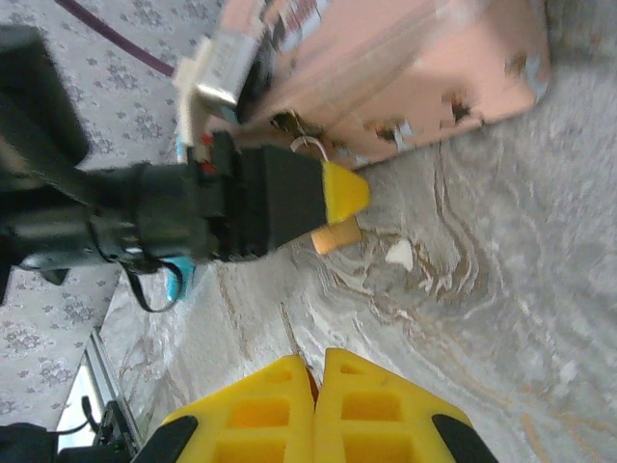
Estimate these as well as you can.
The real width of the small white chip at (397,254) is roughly 0.7 inches.
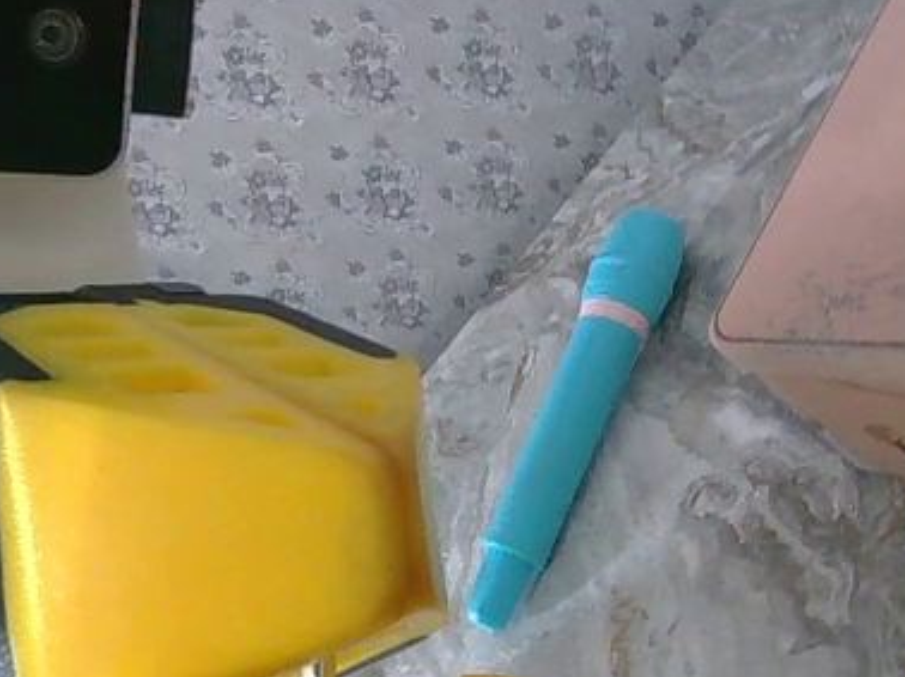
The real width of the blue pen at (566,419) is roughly 1.4 inches.
